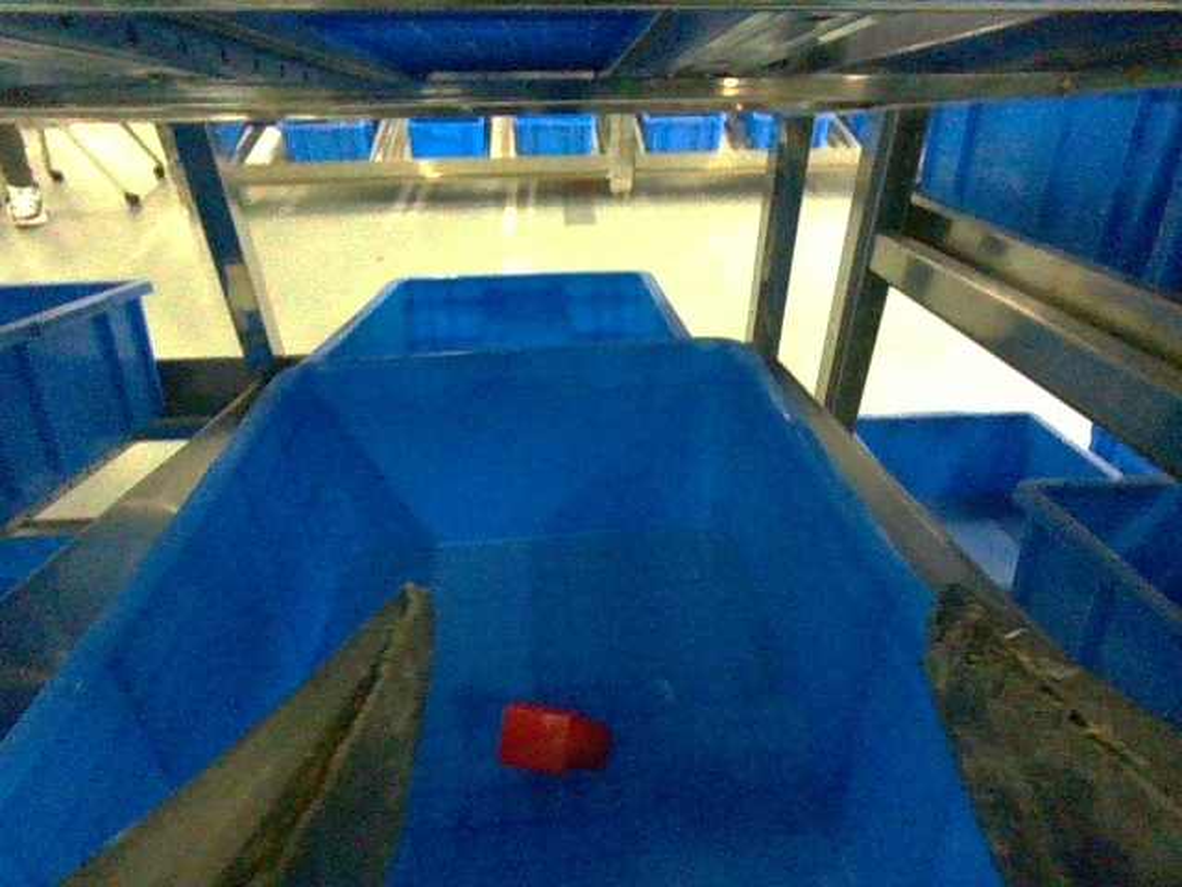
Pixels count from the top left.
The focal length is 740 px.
* **the red block at (553, 738) span across:** 3.5 centimetres
* **range to the red block at (553, 738):** 39.0 centimetres
